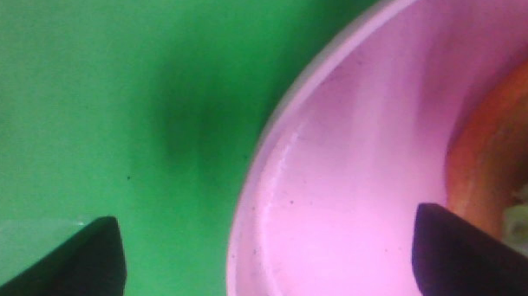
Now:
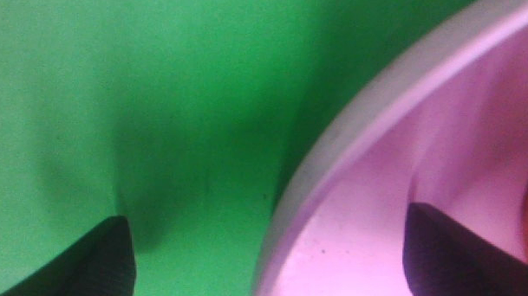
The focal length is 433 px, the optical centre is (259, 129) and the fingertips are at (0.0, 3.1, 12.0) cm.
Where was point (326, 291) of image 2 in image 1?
[296, 242]
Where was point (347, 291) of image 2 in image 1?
[313, 242]
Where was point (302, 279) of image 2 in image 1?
[276, 225]
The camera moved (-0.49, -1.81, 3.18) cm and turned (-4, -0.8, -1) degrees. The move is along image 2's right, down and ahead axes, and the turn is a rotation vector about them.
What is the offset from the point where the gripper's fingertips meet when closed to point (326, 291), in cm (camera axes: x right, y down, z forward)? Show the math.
Same point in image 1: (296, 242)
Lens distortion: small
With the camera's turn undone = (296, 242) rotated by (4, 0.8, 1) degrees = (300, 211)
Parallax in y = 211 - 291 = -80 px
Pixels from centre = 211 - 129 = 82 px
Depth = (focal length × move down - pixels from centre × move ahead) / parallax = (433 × (-1.81) - 82 × 3.18) / (-80) = (-783.73 - 260.76) / (-80) = -1044.49 / (-80) = 13.1 cm
Right of the camera = (x - centre x) × depth / focal length = (326 - 259) × 13.1 / 433 = 2.0 cm
Down from the camera = (y - centre y) × depth / focal length = (291 - 129) × 13.1 / 433 = 4.9 cm
Offset = (right, down, depth) - fingertips = (2.0, 4.9, 13.1) - (0.0, 3.1, 12.0) = (2.0, 1.8, 1.1) cm
Between the fingers? no
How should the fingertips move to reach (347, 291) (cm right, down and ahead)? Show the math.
Same point in image 1: (313, 242)
Lens distortion: small
With the camera's turn undone = (313, 242) rotated by (4, 0.8, 1) degrees = (317, 211)
Parallax in y = 211 - 291 = -80 px
Pixels from centre = 211 - 129 = 82 px
Depth = (focal length × move down - pixels from centre × move ahead) / parallax = (433 × (-1.81) - 82 × 3.18) / (-80) = (-783.73 - 260.76) / (-80) = -1044.49 / (-80) = 13.1 cm
Right of the camera = (x - centre x) × depth / focal length = (347 - 259) × 13.1 / 433 = 2.7 cm
Down from the camera = (y - centre y) × depth / focal length = (291 - 129) × 13.1 / 433 = 4.9 cm
Offset = (right, down, depth) - fingertips = (2.7, 4.9, 13.1) - (0.0, 3.1, 12.0) = (2.7, 1.8, 1.1) cm
Between the fingers? no
